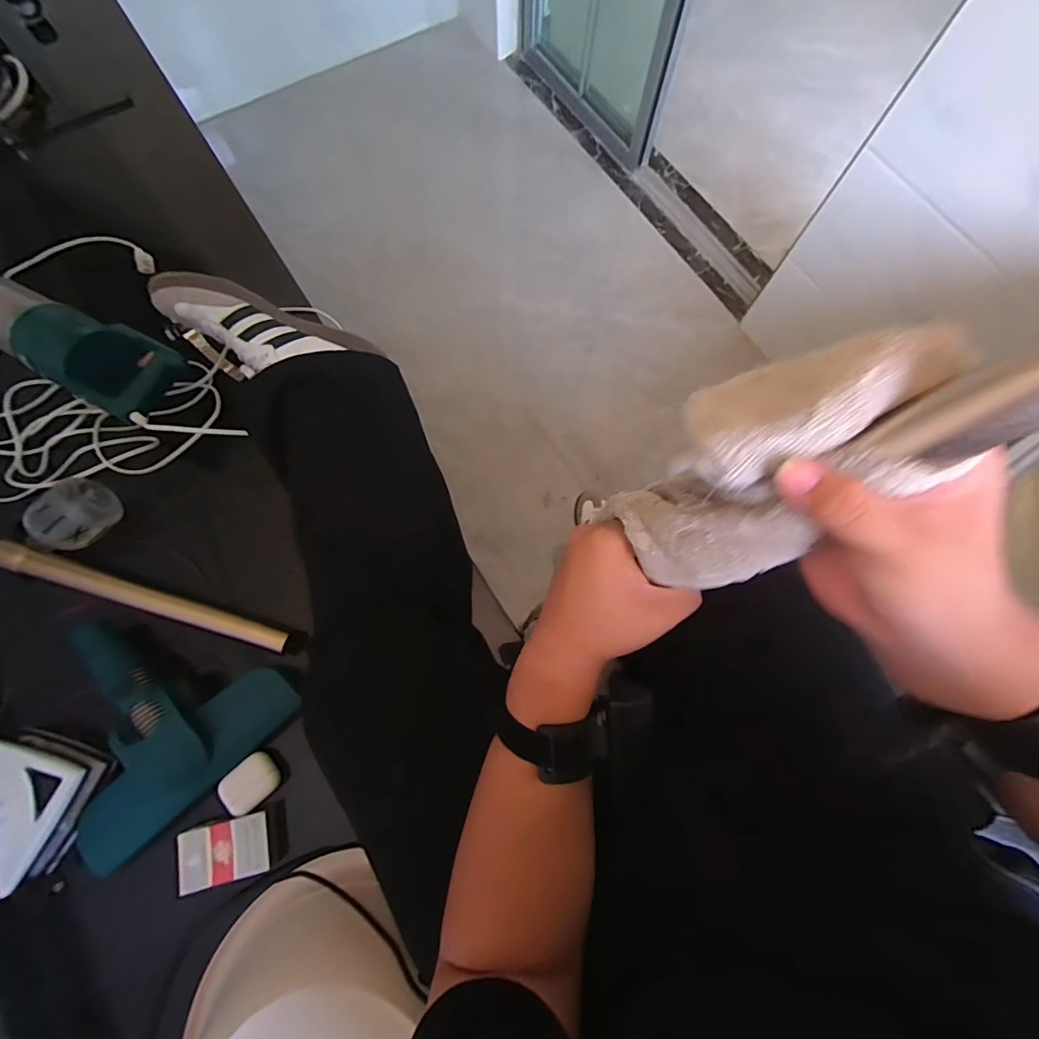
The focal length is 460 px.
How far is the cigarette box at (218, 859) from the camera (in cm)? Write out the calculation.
Opposite edges: (177, 865), (268, 842)
True size ≈ 9.4 cm
Size in pixels = sqrt((268 - 177)^2 + (865 - 842)^2) = 94 px
Distance from the camera = focal length * true size / size in pixels = 460 * 9.4 / 94 = 46.0 cm
